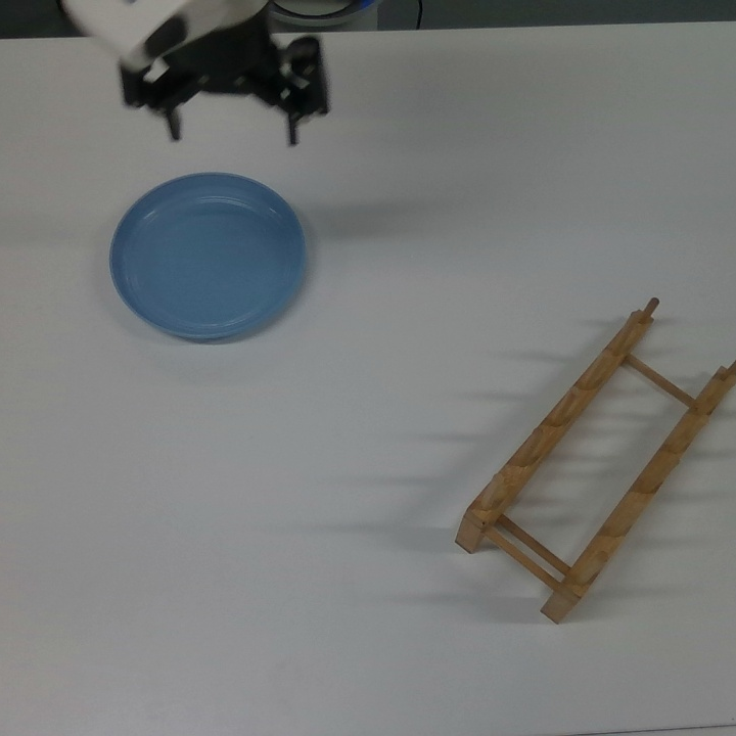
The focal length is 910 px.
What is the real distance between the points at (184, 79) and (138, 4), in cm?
12.7
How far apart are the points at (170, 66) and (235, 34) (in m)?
0.083
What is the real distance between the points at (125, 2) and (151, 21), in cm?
2.0
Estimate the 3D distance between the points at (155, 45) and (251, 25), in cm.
7.5
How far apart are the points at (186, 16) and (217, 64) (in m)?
0.065
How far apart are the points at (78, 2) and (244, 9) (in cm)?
9.7
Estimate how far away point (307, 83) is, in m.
0.660
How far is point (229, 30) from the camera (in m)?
0.578
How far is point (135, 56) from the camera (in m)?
0.537
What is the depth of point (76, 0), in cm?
53.5
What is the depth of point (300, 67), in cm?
64.5
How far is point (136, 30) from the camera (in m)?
0.527
